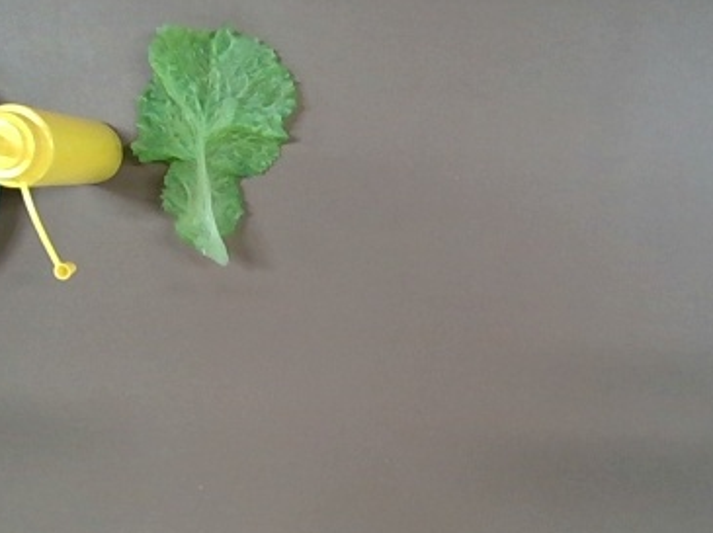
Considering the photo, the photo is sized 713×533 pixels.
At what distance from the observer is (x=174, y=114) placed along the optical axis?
55.7cm

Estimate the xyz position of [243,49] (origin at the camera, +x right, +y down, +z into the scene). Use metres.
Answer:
(-0.083, -0.158, 0.558)

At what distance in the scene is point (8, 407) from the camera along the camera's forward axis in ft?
1.99

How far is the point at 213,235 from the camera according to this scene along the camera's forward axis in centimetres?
55.1

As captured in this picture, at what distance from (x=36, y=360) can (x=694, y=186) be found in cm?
53.0

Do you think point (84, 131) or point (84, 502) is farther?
point (84, 502)

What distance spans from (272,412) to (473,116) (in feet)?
0.91

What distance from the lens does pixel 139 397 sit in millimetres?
603

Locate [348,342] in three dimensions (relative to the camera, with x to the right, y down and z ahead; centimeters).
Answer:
(-0.6, 6.0, 59.3)

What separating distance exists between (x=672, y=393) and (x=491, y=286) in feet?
0.56

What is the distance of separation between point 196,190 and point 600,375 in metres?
0.34

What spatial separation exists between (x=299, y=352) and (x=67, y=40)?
293 mm

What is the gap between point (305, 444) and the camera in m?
0.60

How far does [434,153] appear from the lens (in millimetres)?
572

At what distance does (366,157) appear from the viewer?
0.57 metres

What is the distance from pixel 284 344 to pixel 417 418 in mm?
121

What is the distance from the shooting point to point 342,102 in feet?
1.87

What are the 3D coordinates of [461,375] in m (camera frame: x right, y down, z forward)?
(0.083, 0.087, 0.594)

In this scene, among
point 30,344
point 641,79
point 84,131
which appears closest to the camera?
point 84,131

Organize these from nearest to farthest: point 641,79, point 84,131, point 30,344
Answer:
1. point 84,131
2. point 641,79
3. point 30,344

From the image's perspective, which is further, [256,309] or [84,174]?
[256,309]

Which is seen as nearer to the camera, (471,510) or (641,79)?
(641,79)

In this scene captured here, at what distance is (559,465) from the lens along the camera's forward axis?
602 millimetres
